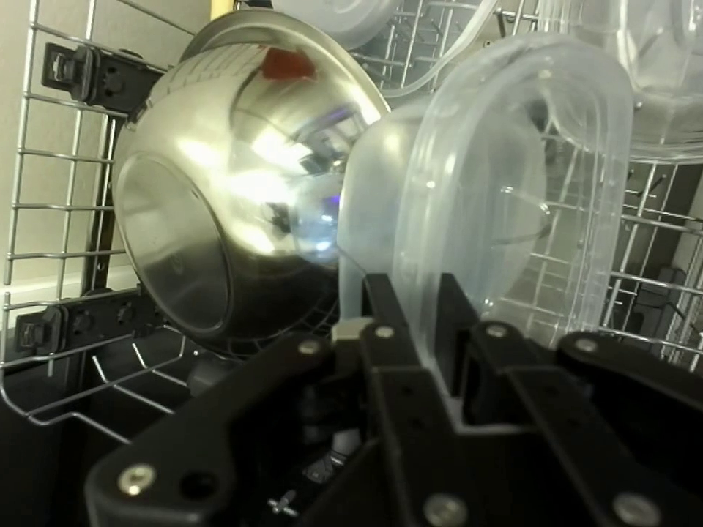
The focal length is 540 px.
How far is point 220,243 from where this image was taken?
314 mm

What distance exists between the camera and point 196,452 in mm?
88

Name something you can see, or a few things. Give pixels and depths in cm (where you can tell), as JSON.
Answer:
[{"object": "upturned steel bowl", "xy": [255, 167], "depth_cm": 31.6}, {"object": "clear bowl", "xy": [504, 139]}]

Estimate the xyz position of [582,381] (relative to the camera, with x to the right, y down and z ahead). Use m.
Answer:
(0.043, 0.022, 0.104)

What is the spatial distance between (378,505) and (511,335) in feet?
0.212

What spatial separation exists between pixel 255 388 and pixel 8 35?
19.31 inches

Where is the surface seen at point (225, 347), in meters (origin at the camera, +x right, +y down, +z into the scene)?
(-0.088, 0.059, 0.369)

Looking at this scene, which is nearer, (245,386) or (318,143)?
(245,386)

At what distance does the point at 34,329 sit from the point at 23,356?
27mm

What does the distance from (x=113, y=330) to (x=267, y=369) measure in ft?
1.406

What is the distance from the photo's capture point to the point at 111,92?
418 millimetres

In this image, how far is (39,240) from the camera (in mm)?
491

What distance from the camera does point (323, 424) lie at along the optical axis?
0.404ft

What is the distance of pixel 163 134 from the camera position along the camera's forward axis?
32.6 centimetres

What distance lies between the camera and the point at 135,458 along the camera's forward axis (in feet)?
0.280

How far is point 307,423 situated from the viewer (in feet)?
0.399

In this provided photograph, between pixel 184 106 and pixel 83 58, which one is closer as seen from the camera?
pixel 184 106

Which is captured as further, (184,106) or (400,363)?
(184,106)
